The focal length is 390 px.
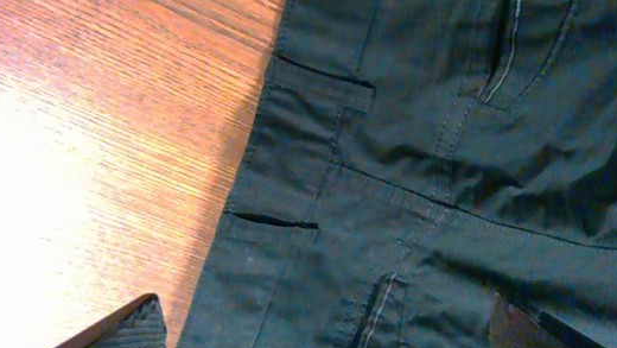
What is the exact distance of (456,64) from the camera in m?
0.196

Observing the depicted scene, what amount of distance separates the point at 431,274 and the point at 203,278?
0.133 metres

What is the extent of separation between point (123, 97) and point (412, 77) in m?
0.142

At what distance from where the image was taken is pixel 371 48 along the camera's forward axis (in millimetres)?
190

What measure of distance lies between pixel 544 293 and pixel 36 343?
1.001 ft

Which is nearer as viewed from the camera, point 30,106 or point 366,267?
point 30,106

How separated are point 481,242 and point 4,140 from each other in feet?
0.838

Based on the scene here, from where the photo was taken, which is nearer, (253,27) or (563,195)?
(253,27)

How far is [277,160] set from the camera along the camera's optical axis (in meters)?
0.202

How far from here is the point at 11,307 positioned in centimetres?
21.2

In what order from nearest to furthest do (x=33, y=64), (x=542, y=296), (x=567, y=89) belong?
(x=33, y=64) < (x=567, y=89) < (x=542, y=296)

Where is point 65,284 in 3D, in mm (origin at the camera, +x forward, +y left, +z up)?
(212, 130, -59)

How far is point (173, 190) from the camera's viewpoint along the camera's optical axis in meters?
0.202

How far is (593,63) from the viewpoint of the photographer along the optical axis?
0.199 metres

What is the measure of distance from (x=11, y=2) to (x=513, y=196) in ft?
0.873

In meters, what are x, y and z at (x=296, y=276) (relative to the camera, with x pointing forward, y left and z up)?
(0.222, 0.007, -0.059)

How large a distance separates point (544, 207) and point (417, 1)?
0.140 meters

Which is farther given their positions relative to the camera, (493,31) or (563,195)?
(563,195)

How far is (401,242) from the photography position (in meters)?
0.221

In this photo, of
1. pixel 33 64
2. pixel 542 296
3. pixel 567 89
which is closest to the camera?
pixel 33 64

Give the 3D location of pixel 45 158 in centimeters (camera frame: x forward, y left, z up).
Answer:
(19.3, 12.7, 0.7)

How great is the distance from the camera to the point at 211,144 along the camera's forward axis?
0.647 feet

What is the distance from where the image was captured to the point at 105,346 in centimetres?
7.3
